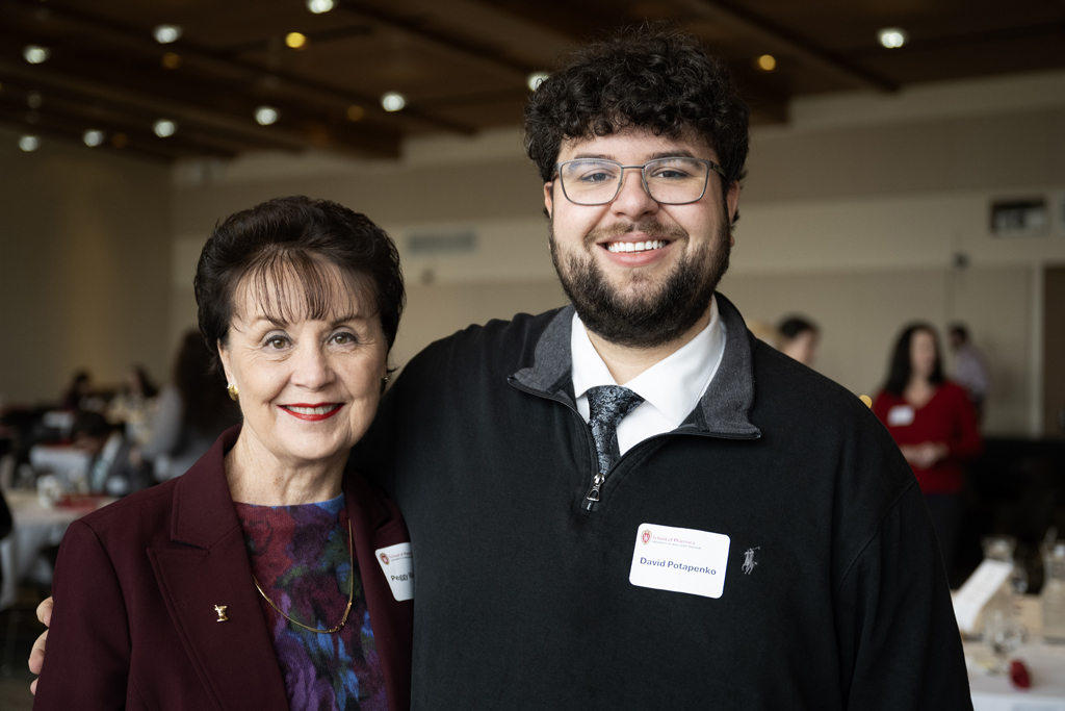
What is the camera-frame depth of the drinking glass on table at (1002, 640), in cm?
271.7
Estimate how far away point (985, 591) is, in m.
2.951
